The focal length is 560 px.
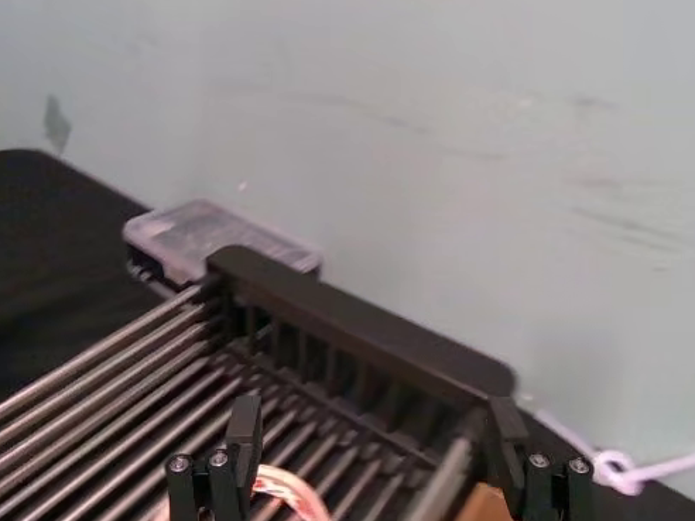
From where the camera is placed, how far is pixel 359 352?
32.4 centimetres

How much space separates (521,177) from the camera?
326 mm

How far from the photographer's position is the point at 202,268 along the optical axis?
17.26 inches

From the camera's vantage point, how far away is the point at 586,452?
1.176 ft

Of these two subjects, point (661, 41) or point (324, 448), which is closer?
point (661, 41)

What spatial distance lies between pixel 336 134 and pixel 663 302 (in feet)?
0.790

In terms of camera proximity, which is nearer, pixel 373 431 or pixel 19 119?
pixel 373 431

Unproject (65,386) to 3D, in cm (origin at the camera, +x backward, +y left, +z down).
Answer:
(-31.1, 15.7, 7.0)

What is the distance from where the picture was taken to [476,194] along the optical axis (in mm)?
351

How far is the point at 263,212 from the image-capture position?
0.503m

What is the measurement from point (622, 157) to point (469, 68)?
0.326 ft

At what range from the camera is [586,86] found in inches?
11.10

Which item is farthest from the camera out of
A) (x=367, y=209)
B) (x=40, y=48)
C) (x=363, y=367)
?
(x=40, y=48)

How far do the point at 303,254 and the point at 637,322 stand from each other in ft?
0.832

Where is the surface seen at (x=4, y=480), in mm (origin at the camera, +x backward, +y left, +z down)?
(-290, 177, 114)

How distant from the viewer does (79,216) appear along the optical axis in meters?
0.600

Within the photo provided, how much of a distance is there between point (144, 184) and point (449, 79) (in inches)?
16.28

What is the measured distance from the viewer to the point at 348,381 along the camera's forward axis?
1.215 ft

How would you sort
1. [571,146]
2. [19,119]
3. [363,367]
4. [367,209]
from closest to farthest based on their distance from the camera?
[571,146] < [363,367] < [367,209] < [19,119]

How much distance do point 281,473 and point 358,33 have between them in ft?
0.905

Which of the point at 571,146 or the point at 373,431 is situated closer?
the point at 571,146

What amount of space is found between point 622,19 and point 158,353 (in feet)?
1.057

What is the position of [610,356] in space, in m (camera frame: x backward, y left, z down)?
(-0.336, -0.160, 0.058)
